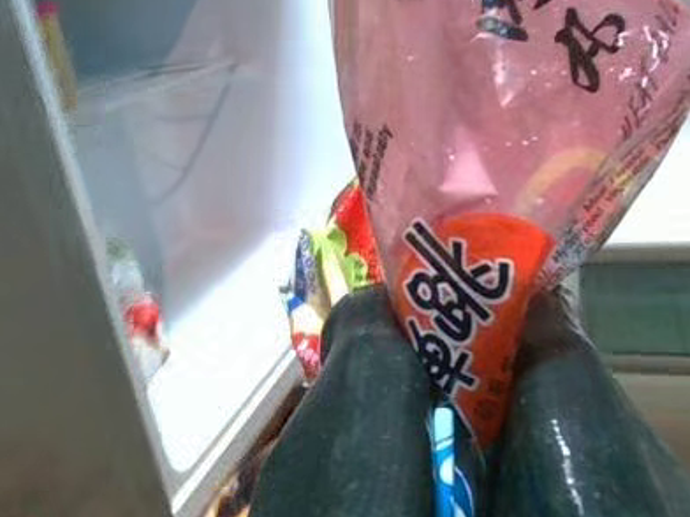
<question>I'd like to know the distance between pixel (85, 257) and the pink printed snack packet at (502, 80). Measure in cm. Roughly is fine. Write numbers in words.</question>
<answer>twenty-nine centimetres</answer>
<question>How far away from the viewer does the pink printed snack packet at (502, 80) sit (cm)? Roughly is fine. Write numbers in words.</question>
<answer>six centimetres</answer>
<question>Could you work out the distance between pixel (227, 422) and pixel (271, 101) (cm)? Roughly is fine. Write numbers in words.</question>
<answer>thirty-three centimetres</answer>
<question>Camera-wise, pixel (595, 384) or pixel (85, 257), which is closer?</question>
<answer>pixel (595, 384)</answer>
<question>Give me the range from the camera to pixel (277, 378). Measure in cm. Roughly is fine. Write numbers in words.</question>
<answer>fifty centimetres</answer>
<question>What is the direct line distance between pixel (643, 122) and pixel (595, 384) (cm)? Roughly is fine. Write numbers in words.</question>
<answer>two centimetres</answer>
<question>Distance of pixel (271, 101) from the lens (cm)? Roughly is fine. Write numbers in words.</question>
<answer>sixty-seven centimetres</answer>
